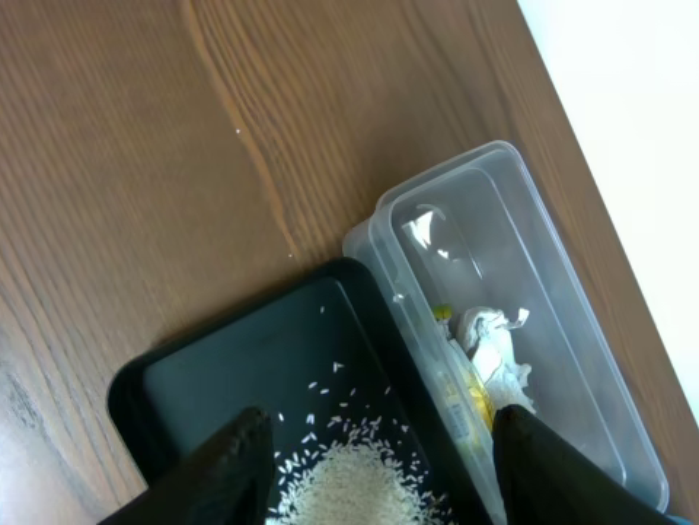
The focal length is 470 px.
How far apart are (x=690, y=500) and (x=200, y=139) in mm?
630

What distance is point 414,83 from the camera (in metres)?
0.437

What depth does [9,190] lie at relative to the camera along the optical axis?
0.309 m

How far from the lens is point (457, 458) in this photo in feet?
1.192

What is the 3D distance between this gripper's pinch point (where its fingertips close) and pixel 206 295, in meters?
0.271

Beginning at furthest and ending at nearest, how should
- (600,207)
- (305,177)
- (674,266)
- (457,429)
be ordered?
(600,207) > (674,266) > (305,177) > (457,429)

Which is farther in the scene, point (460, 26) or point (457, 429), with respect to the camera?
point (460, 26)

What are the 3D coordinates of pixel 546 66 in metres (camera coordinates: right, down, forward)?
(0.218, -0.216, 0.506)

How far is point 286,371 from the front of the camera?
0.356m

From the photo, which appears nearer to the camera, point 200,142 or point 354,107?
point 200,142

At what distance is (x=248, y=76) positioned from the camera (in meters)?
0.377

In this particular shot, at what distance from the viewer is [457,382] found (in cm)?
31.4

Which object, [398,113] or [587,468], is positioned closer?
[587,468]

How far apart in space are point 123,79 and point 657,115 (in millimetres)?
461

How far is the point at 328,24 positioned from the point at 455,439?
0.361m

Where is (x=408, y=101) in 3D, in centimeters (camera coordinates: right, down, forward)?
(5.5, -14.8, 43.2)

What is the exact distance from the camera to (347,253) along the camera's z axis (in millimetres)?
374

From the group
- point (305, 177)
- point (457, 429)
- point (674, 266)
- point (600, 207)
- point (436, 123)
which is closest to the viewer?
point (457, 429)

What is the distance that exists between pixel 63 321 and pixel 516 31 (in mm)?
497

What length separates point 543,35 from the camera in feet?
1.618

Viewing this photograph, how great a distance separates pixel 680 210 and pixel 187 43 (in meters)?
0.473

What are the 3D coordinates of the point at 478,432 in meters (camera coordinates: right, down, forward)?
(0.094, 0.123, 0.338)

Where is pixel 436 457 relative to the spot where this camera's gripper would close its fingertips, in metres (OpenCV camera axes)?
(0.066, 0.125, 0.288)

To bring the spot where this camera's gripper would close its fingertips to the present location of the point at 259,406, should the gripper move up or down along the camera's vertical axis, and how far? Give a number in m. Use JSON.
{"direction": "down", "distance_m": 0.070}

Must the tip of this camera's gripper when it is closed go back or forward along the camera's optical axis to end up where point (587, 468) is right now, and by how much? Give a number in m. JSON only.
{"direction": "back", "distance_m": 0.030}

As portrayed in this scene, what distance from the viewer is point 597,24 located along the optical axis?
0.442 m

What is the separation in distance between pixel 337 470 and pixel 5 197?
0.290 metres
